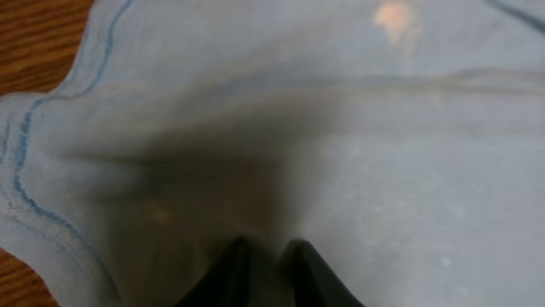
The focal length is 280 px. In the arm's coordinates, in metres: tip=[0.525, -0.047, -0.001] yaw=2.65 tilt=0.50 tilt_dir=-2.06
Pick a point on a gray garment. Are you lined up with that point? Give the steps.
Gray garment: pixel (328, 122)
Spot straight below the gripper: (271, 250)
Gap right in the picture ≈ 0.020 m
Gap up in the picture ≈ 0.046 m
Picture right, in the arm's axes = (cos(yaw), sin(yaw)) = (cos(2.65), sin(2.65)) = (-0.882, 0.472)
Picture up, in the arm's axes = (-sin(yaw), cos(yaw)) = (-0.472, -0.882)
Move = gap right × picture right + gap up × picture up = 0.020 × (-0.882, 0.472) + 0.046 × (-0.472, -0.882) = (-0.039, -0.031) m
Goal = tip + move = (0.525, -0.047) + (-0.039, -0.031) = (0.486, -0.078) m
Length of the move = √((-0.039)² + (-0.031)²) = 0.050 m
Lined up (within 0.02 m)? 0.050 ≥ 0.02, so no
